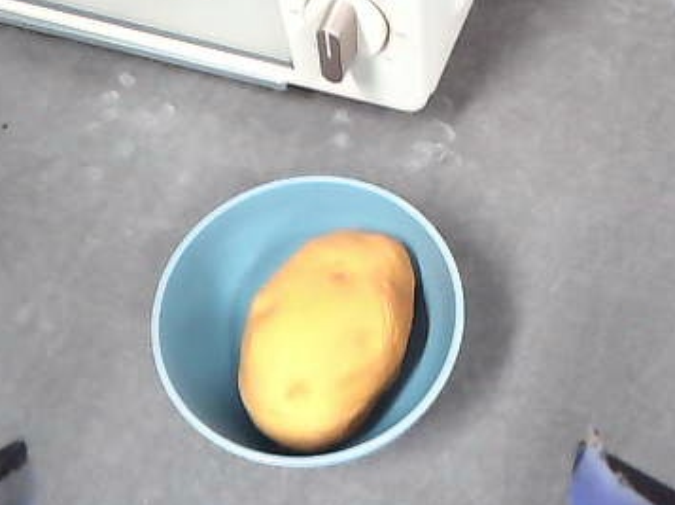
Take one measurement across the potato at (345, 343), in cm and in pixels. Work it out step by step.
Physical span ≈ 6.4 cm
Endpoints: (246, 319), (404, 358)
Span in the image = √((404 - 246)² + (358 - 319)²) = 163 px
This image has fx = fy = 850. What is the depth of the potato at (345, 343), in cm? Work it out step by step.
Depth = focal length · physical span / span in the image = 850 · 6.4 / 163 = 33.4 cm
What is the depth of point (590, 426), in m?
0.347
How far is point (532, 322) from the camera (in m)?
0.370
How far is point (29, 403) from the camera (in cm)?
38.8
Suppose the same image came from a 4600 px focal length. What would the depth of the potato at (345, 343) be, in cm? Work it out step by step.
Depth = focal length · physical span / span in the image = 4600 · 6.4 / 163 = 180.6 cm
